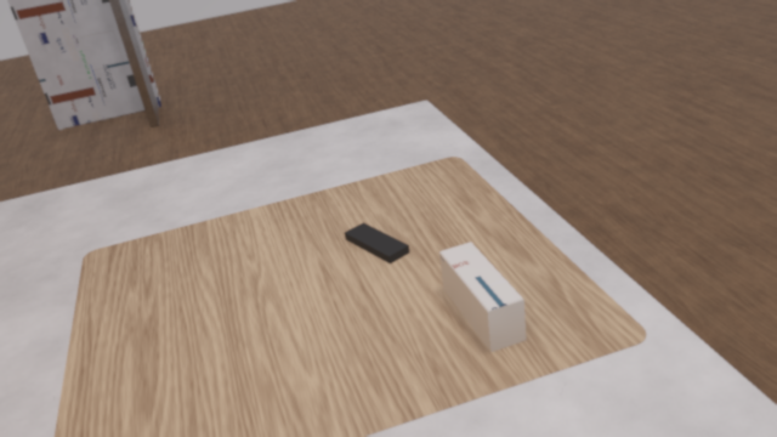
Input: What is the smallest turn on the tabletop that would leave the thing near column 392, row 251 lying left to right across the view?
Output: 50°.
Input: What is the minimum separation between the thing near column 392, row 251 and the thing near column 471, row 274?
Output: 5.9 cm.
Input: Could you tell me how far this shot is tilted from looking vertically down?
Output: 61°.
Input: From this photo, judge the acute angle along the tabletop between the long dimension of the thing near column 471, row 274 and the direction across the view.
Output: 71°.
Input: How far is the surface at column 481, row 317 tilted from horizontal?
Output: 90°.
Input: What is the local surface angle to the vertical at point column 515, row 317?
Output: 0°.
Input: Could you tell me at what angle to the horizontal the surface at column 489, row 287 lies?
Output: 0°.
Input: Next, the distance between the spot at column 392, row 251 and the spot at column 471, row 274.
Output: 10.5 cm.
